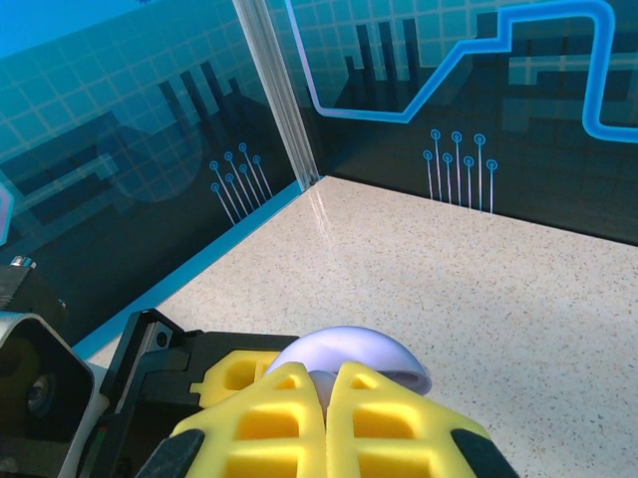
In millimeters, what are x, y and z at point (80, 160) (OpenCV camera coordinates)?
(-376, -129, 605)

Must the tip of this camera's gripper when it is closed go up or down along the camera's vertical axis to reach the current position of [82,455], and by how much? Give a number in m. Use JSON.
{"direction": "down", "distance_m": 0.031}

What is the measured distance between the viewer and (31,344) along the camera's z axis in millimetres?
87

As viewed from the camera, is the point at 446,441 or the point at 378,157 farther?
the point at 378,157

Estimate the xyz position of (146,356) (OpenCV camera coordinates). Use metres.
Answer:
(-0.061, 0.040, 0.136)

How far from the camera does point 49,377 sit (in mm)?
94

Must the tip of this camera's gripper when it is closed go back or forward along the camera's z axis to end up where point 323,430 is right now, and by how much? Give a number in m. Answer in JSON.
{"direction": "back", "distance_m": 0.031}

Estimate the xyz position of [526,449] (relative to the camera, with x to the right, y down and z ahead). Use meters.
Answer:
(0.191, 0.192, 0.358)

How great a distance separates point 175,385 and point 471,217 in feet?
1.945

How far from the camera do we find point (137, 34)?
2.000ft

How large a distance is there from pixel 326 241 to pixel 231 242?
0.695ft

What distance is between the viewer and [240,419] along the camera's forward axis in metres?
0.068

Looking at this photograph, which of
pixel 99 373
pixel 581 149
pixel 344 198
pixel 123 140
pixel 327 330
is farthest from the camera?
pixel 344 198

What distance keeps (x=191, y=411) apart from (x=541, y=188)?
0.568m

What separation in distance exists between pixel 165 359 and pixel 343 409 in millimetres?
86

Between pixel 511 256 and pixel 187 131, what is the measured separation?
0.580m

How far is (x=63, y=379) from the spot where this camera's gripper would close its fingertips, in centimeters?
6.8

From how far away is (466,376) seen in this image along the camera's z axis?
1.406 ft

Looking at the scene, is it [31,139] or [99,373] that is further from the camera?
[31,139]

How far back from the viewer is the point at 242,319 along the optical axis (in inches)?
23.43

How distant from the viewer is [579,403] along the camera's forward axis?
376 millimetres

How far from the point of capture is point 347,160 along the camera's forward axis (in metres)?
0.809

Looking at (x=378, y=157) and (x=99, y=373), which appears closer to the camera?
(x=99, y=373)

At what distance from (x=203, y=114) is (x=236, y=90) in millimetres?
85

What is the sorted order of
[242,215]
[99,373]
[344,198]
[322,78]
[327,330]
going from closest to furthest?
[327,330]
[99,373]
[322,78]
[344,198]
[242,215]

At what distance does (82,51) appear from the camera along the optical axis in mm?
568

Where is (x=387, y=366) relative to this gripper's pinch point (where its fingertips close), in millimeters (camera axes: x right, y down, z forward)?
(16, -3, 6)
